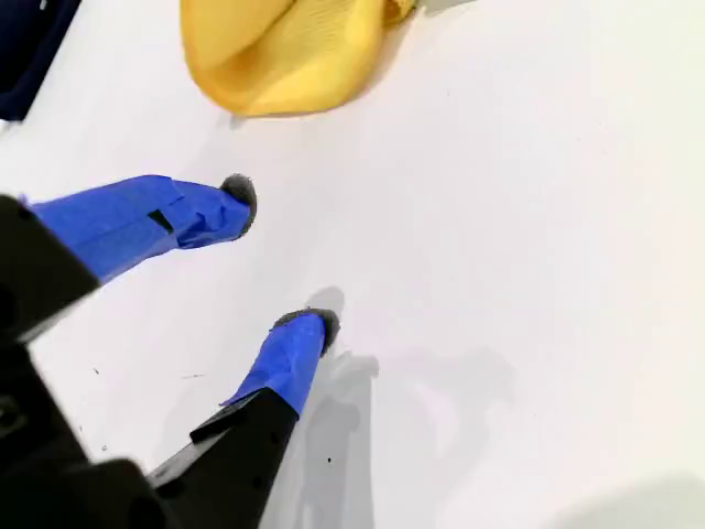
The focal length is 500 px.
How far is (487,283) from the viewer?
0.137 m

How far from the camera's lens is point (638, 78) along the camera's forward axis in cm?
12.7

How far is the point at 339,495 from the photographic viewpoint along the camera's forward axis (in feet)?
0.492

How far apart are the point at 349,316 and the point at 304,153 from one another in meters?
0.072

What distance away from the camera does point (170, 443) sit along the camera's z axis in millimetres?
206

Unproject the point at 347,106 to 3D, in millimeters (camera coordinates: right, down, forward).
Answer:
(-3, -61, 192)

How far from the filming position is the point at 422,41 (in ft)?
0.580

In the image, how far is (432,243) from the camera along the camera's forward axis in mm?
153

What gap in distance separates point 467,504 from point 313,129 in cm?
14.3

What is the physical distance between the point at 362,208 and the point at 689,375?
10.6 cm

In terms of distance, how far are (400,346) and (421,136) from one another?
70mm

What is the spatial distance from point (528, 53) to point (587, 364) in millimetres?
92

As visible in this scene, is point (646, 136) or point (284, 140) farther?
point (284, 140)

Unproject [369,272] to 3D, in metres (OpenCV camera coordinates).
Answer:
(0.004, 0.003, 0.166)

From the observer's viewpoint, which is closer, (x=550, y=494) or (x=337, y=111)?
(x=550, y=494)

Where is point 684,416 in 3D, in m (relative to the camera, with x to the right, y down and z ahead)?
(0.068, 0.032, 0.104)

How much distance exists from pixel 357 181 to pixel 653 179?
0.304 ft

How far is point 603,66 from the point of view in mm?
133

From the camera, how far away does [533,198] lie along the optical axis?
13.5 centimetres

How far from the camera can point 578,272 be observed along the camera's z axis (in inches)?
4.84

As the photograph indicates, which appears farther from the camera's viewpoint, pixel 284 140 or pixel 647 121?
pixel 284 140
